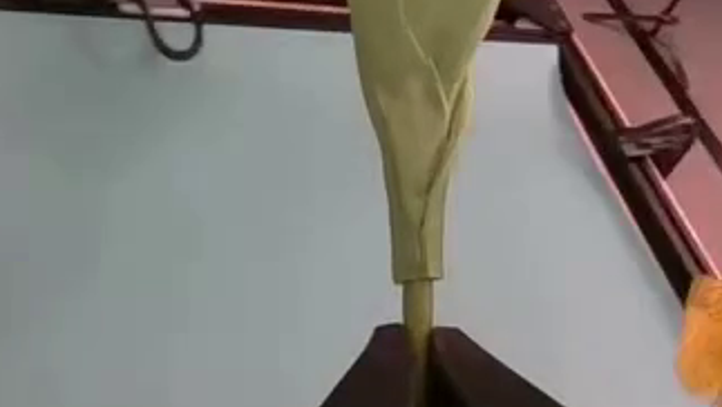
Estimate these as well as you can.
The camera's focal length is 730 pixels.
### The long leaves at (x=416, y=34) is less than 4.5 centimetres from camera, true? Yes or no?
No

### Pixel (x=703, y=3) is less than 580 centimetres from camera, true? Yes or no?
Yes

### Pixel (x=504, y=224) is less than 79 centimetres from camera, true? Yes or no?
Yes

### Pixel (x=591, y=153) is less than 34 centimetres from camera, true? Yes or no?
No

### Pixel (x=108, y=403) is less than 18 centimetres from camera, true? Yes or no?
No

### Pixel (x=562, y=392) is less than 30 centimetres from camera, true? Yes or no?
No

